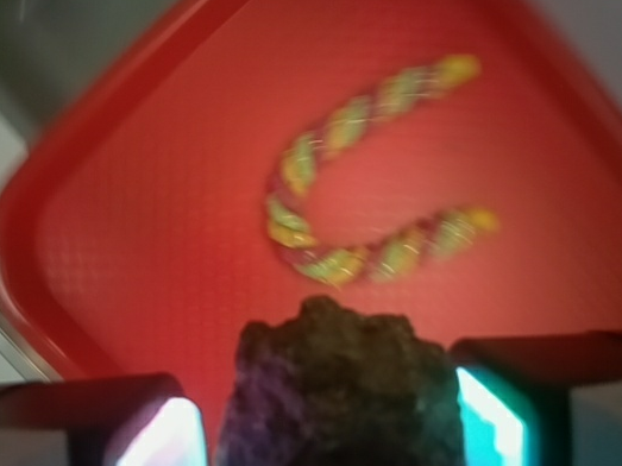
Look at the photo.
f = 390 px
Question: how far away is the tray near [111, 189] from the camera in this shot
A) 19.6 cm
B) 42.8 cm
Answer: A)

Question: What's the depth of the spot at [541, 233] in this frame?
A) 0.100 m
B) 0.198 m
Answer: B)

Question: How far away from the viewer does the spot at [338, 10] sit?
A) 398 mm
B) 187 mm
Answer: B)

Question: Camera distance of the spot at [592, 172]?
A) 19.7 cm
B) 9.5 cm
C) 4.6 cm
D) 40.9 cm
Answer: A)

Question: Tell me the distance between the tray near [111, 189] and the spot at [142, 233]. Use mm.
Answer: 27 mm

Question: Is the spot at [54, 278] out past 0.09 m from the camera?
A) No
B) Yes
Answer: B)

